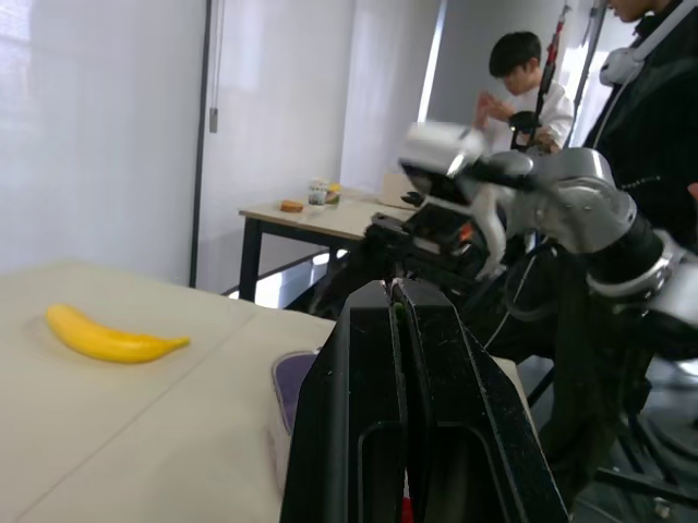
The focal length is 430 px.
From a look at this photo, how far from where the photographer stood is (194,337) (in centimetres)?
56.6

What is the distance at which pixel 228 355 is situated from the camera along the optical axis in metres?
0.534

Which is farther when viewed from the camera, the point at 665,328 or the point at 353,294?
the point at 665,328

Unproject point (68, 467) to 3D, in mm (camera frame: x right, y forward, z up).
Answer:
(-225, 338, -165)

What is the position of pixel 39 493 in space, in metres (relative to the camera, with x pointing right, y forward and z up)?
(-0.229, 0.313, -0.171)

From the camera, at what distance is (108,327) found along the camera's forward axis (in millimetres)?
503

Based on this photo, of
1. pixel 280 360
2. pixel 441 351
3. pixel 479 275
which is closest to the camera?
pixel 441 351

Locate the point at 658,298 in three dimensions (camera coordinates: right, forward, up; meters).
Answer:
(0.232, 0.321, -0.028)

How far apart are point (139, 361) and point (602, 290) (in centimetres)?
47.5

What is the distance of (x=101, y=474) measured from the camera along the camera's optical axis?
337 millimetres

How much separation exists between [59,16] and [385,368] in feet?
3.550

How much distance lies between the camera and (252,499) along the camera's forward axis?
1.093ft

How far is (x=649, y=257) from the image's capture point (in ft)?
1.034

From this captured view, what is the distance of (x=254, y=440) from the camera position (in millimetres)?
397

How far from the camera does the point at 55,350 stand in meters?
0.487

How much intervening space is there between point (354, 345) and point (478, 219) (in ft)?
0.721

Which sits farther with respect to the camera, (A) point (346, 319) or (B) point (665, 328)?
(B) point (665, 328)

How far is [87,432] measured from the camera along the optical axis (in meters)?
0.378

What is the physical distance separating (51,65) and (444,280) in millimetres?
941

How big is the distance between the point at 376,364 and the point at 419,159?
8.29 inches

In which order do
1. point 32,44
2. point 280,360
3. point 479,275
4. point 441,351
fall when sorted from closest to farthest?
1. point 441,351
2. point 479,275
3. point 280,360
4. point 32,44

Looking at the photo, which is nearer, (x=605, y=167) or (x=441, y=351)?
(x=441, y=351)

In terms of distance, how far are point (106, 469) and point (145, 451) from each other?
31 mm
